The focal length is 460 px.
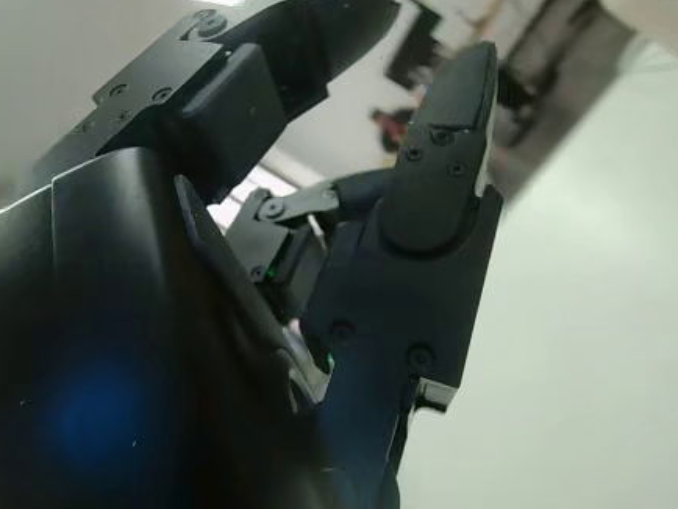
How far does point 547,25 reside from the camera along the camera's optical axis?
2.93 m

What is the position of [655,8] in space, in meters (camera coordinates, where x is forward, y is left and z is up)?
(0.149, -0.098, 0.076)

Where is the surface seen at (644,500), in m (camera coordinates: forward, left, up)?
(0.229, -0.151, -0.122)

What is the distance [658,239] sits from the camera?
1.107 ft

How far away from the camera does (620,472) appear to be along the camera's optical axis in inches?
9.93

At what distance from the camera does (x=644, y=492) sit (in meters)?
0.23

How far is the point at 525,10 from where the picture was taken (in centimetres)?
295.7

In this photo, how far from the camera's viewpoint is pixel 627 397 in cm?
28.0

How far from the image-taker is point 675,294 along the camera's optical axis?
0.29 meters

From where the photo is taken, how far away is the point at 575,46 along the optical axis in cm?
286.8

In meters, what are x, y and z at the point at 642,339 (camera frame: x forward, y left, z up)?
(0.295, -0.190, -0.053)

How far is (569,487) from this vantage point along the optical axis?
0.919 feet
